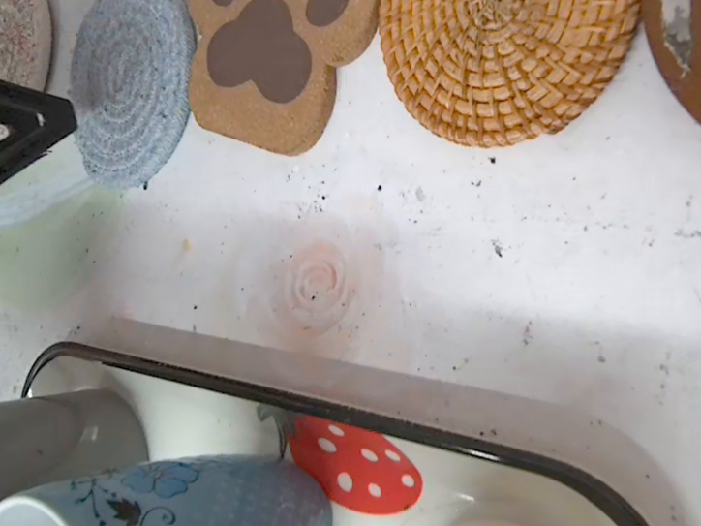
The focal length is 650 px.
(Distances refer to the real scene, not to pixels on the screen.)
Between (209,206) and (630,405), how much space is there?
214 mm

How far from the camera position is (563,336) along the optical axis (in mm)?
217

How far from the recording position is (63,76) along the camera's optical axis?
16.23 inches

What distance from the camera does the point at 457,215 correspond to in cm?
24.3

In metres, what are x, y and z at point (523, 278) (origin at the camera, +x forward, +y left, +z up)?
(0.227, -0.063, -0.005)

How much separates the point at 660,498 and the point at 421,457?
8.5cm

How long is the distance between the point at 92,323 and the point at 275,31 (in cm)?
19.0

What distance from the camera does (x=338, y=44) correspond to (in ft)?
0.899

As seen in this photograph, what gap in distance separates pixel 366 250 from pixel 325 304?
0.030 m

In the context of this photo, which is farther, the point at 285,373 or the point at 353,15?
the point at 285,373

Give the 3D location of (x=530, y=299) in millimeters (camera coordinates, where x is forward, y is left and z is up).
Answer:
(225, -65, -12)

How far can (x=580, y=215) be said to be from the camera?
0.213 metres

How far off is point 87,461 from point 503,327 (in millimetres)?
213

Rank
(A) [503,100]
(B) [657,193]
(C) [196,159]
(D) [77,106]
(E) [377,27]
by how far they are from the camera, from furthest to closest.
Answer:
1. (D) [77,106]
2. (C) [196,159]
3. (E) [377,27]
4. (A) [503,100]
5. (B) [657,193]

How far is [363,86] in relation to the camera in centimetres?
27.2

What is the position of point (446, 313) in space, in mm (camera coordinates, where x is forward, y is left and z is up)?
(246, -38, -18)

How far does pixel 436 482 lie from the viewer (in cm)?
24.3

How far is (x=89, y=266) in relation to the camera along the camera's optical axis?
391 mm

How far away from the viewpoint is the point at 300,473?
27.9cm

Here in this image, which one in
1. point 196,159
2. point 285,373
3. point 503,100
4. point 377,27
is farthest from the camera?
point 196,159

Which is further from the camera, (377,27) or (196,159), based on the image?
(196,159)

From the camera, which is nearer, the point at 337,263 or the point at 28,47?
the point at 337,263

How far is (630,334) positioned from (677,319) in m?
0.016
